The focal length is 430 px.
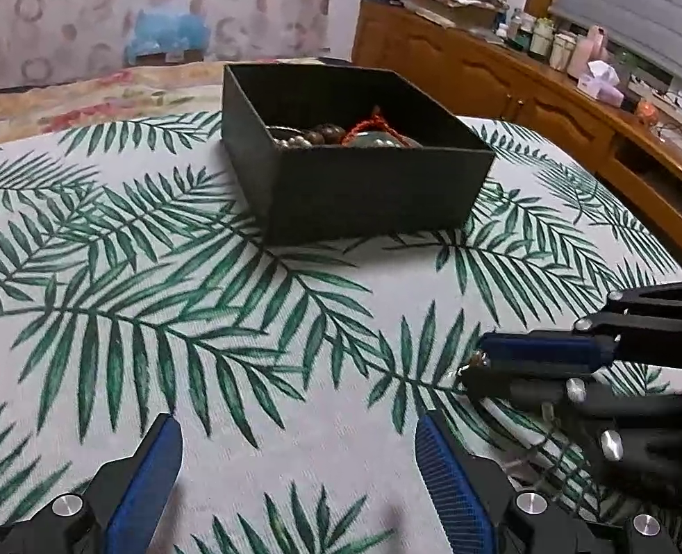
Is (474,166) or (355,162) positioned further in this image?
(474,166)

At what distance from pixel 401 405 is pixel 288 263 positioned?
8.8cm

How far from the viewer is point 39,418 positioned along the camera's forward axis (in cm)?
12.1

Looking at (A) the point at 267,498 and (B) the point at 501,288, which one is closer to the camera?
(A) the point at 267,498

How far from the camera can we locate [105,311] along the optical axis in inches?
6.42

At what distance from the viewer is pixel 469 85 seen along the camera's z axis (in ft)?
4.90

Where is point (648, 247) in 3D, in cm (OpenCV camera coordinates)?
(28.8, -3.4, 32.3)

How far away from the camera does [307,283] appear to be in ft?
0.66

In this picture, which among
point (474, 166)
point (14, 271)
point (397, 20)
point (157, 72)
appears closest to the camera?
point (14, 271)

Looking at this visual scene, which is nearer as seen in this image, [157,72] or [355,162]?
[355,162]

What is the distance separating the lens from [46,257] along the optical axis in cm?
17.7

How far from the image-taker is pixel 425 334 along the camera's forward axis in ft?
0.63

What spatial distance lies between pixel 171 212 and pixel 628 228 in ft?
1.26

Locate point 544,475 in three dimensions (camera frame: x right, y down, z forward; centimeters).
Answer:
(8.7, 8.0, 15.0)

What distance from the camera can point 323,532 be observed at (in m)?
0.12

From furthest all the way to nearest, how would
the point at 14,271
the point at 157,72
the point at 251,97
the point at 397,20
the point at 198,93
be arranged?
the point at 397,20 > the point at 157,72 > the point at 198,93 > the point at 251,97 > the point at 14,271

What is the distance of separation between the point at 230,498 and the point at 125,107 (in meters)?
1.13

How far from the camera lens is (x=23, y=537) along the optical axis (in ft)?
0.18

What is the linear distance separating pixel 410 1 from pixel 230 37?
86.7 cm

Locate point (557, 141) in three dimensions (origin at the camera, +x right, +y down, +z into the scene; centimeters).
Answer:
(70.7, -44.6, 121.7)

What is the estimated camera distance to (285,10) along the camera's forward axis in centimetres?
178.9

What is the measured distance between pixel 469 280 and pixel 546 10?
1984 millimetres

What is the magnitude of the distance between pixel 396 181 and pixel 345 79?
12.4 cm
